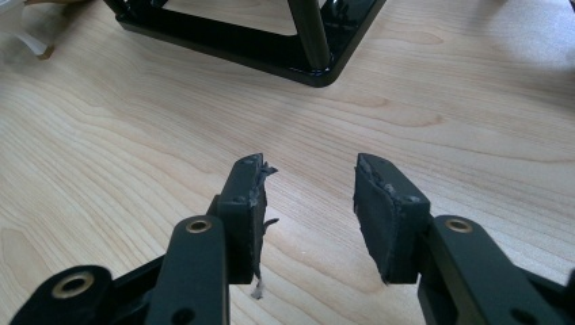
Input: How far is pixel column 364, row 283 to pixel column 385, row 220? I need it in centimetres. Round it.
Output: 9 centimetres
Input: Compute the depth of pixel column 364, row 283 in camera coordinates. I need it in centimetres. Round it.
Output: 15 centimetres
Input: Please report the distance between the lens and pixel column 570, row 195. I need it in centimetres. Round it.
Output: 14 centimetres
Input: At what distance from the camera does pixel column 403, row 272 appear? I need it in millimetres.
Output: 78 millimetres
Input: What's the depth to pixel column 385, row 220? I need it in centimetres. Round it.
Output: 8 centimetres
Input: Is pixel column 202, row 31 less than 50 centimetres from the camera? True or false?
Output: True
